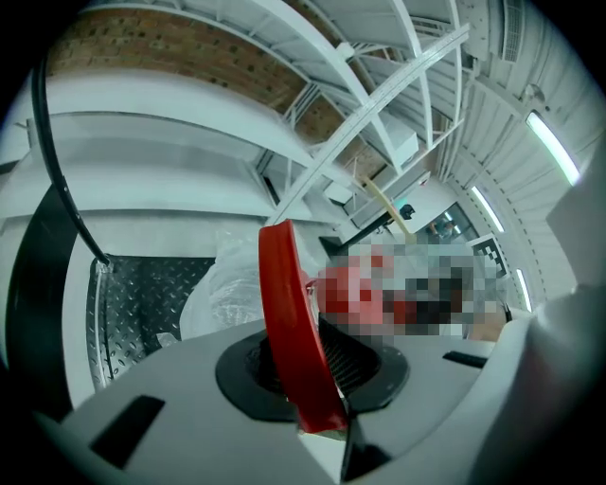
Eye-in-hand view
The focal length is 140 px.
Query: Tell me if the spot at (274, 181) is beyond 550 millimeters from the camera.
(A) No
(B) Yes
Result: B
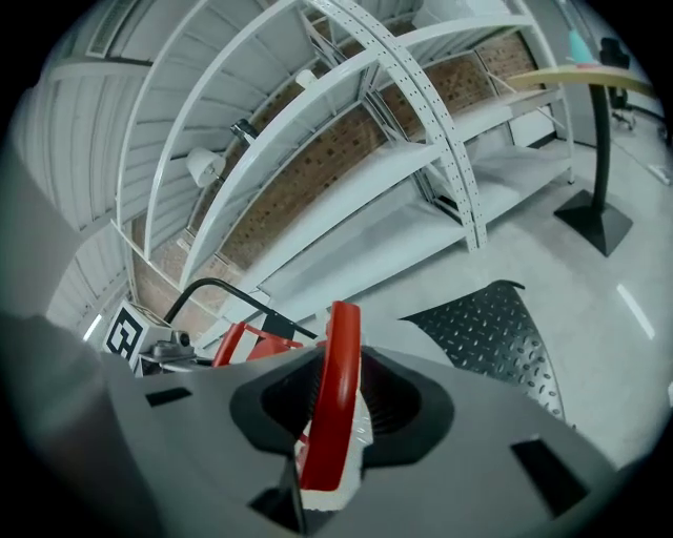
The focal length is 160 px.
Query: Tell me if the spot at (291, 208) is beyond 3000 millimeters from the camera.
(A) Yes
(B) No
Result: B
